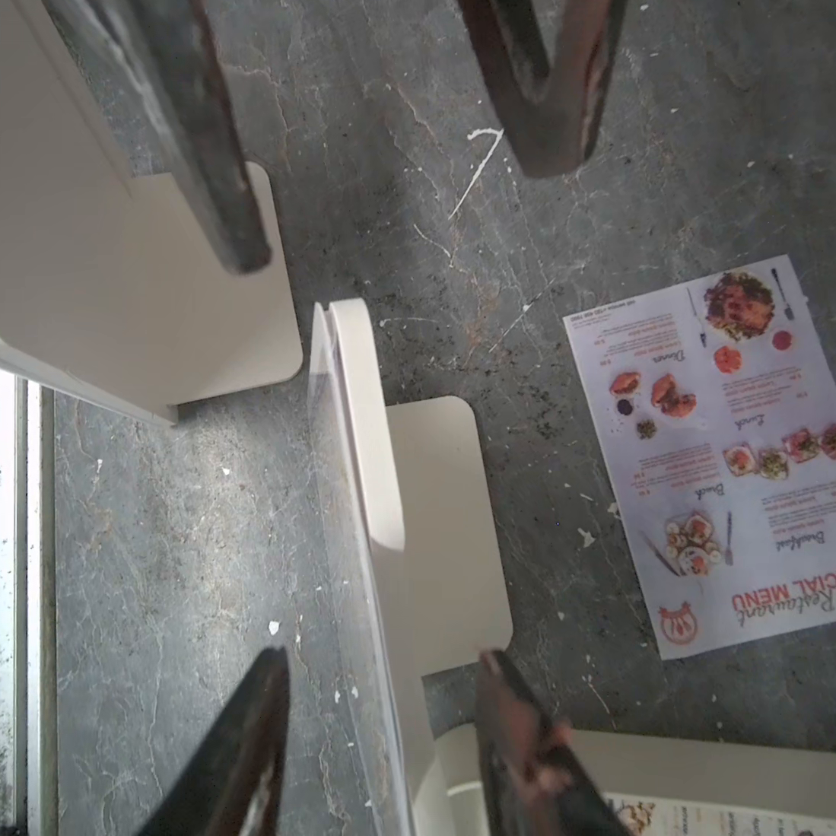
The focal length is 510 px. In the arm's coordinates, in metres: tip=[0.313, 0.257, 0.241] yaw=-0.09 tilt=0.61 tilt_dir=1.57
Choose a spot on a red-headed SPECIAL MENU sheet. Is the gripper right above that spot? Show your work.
Red-headed SPECIAL MENU sheet: pixel (746, 501)
Spot straight below the gripper: (414, 521)
Error right in the picture ≈ 0.197 m
Error up in the picture ≈ 0.014 m
Picture right, in the arm's axes = (cos(yaw), sin(yaw)) = (cos(-0.09), sin(-0.09)) = (0.996, -0.090)
Picture up, in the arm's axes = (-sin(yaw), cos(yaw)) = (0.090, 0.996)
Move = error right · picture right + error up · picture up = 0.197 · (0.996, -0.090) + 0.014 · (0.090, 0.996) = (0.197, -0.004) m
Target = tip + move = (0.313, 0.257) + (0.197, -0.004) = (0.510, 0.253) m
Length of the move = √(0.197² + (-0.004)²) = 0.197 m
Lined up (within 0.02 m)? 0.197 ≥ 0.02, so no
